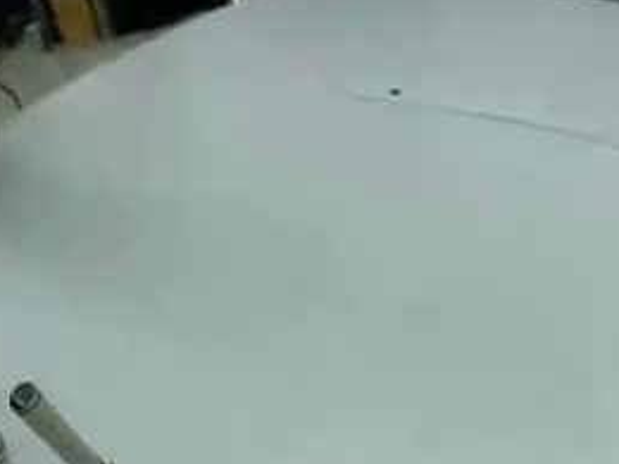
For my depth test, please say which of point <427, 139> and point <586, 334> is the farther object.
point <427, 139>
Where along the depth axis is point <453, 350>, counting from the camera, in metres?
0.206m
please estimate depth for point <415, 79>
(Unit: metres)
0.467m
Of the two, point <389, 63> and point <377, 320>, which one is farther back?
point <389, 63>
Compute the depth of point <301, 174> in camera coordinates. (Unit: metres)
0.343m
